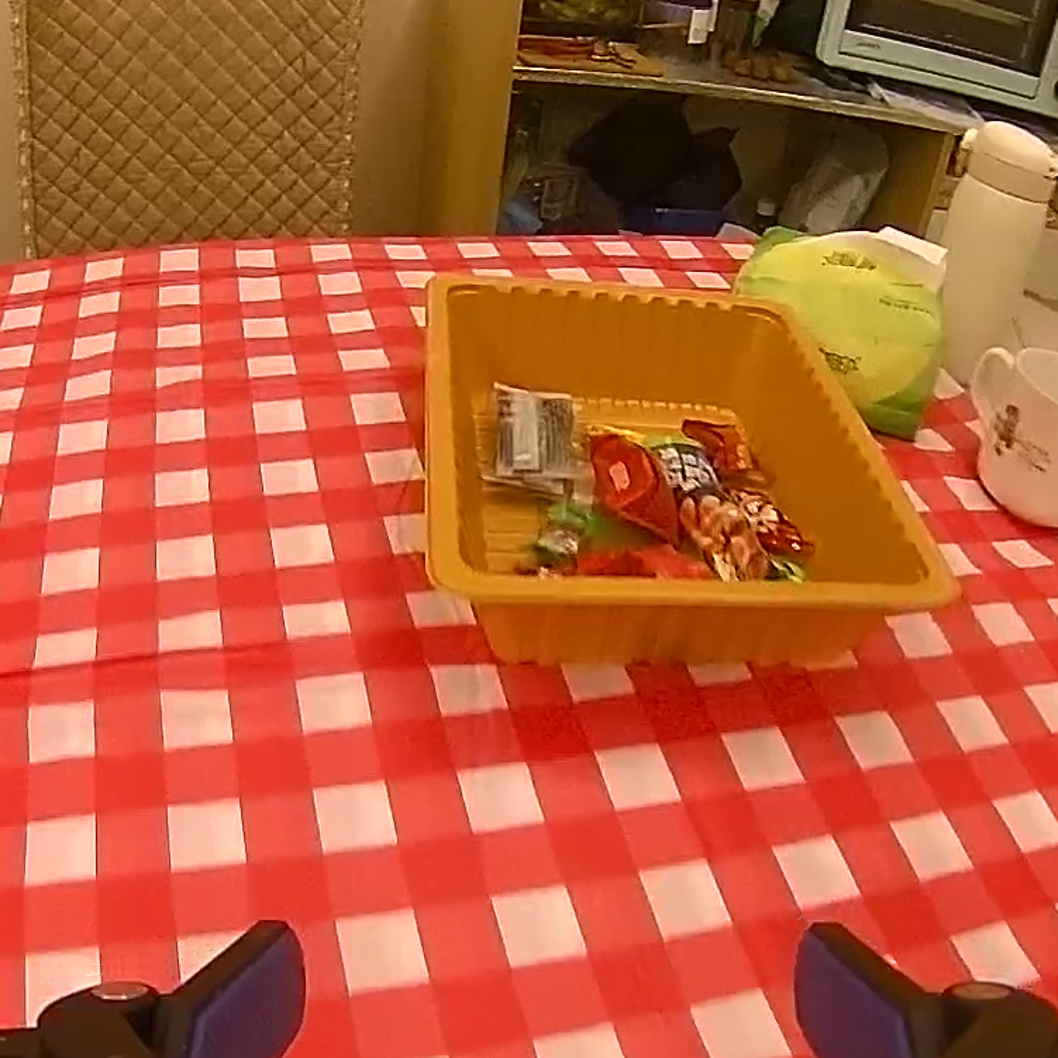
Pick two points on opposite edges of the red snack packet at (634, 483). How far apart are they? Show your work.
Actual size ~ 4.8 cm
Edge pixels: (590, 459), (675, 506)
Size in pixels = sqrt((675 - 590)**2 + (506 - 459)**2) = 97 px
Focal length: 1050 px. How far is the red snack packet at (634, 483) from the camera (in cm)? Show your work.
Depth = focal length * actual size / size in pixels = 1050 * 4.8 / 97 = 52.0 cm
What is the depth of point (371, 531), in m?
0.49
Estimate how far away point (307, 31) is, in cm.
107.0
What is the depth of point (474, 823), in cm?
38.6
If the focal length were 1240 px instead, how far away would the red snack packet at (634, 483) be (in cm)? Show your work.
Depth = focal length * actual size / size in pixels = 1240 * 4.8 / 97 = 61.4 cm
